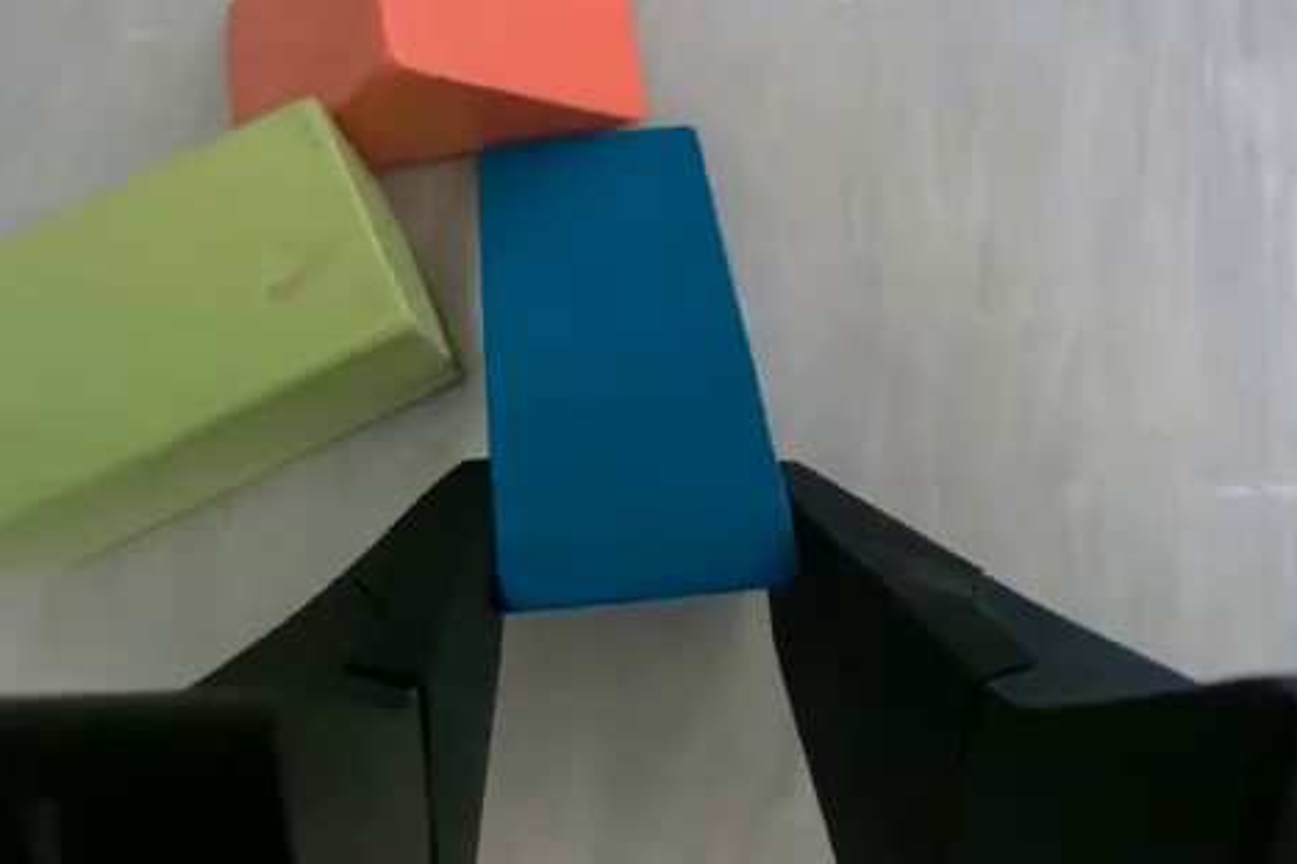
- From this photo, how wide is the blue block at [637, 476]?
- ~0.03 meters
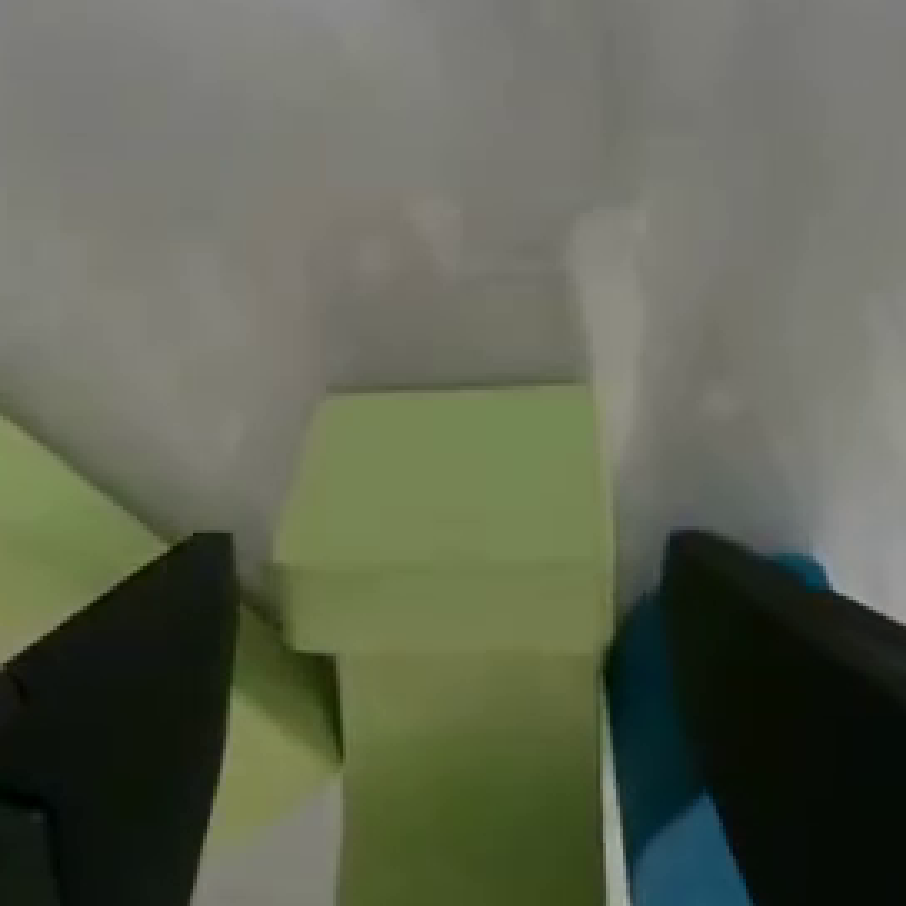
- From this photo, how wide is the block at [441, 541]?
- ~0.03 meters
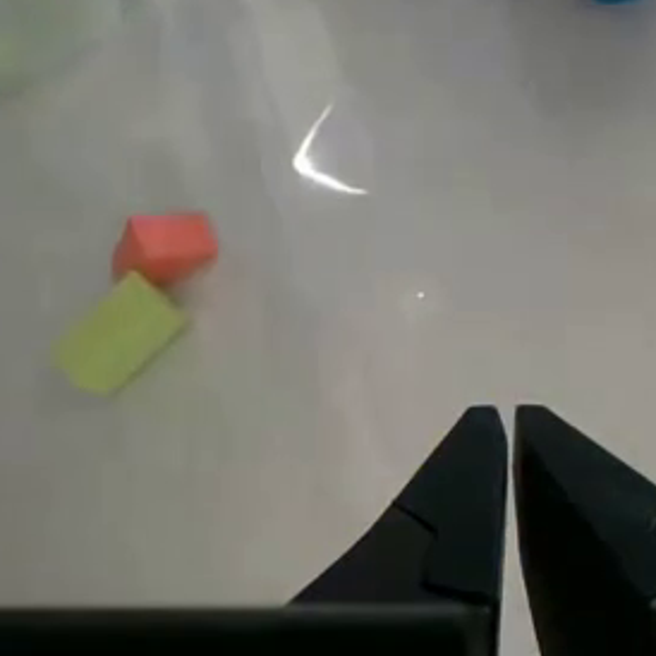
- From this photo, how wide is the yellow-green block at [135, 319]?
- ~0.04 meters
